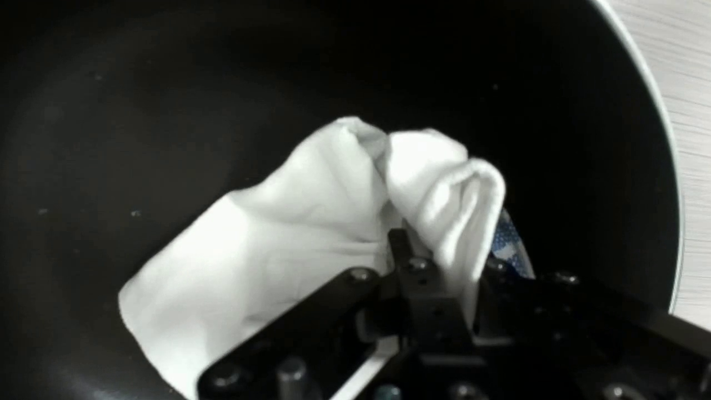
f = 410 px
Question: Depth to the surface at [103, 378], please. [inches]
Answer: 8.2 inches

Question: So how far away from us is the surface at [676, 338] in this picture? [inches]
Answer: 3.8 inches

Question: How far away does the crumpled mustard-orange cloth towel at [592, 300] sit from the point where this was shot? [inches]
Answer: not in the image

